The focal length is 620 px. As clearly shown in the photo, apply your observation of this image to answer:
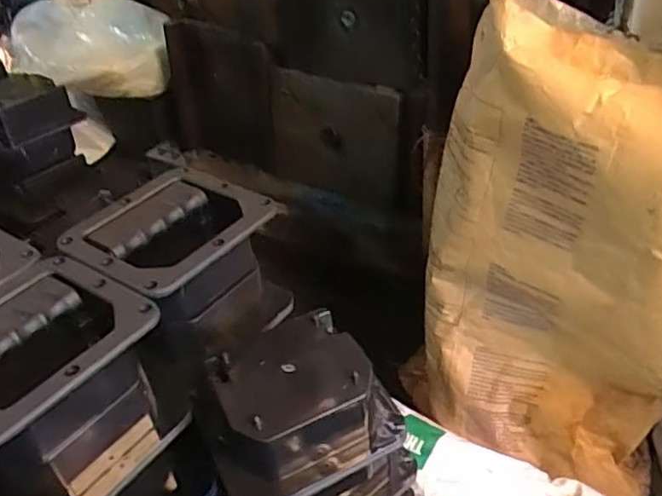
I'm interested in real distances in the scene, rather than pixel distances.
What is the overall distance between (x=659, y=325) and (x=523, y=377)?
0.22 m

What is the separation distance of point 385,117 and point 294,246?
13.37 inches

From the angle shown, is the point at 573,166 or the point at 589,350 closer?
the point at 573,166

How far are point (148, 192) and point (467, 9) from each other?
25.87 inches

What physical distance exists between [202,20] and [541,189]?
119.2cm

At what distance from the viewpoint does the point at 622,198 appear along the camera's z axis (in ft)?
2.05

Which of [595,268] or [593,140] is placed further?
[595,268]

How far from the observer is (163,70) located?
1738 millimetres

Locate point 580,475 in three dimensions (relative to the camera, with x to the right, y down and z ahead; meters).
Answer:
(0.333, 0.304, 0.812)

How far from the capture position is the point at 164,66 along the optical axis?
68.15 inches

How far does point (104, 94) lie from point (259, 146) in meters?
0.43

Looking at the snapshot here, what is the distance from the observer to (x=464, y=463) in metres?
0.84

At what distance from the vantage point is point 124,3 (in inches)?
74.60

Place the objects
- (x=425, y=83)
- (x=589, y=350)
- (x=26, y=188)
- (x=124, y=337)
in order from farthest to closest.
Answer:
(x=425, y=83), (x=26, y=188), (x=589, y=350), (x=124, y=337)

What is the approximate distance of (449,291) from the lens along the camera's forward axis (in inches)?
33.11

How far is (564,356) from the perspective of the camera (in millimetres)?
812

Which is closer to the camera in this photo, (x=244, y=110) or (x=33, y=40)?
(x=244, y=110)

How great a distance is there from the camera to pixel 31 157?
1.04 metres

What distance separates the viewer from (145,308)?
0.48 metres

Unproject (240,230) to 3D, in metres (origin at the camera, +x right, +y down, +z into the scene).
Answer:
(-0.076, -0.015, 0.539)

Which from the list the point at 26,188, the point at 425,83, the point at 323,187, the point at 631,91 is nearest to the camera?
the point at 631,91

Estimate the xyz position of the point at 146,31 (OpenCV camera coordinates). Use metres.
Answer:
(-0.502, -0.593, 1.734)

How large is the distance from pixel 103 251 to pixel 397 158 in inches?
37.18
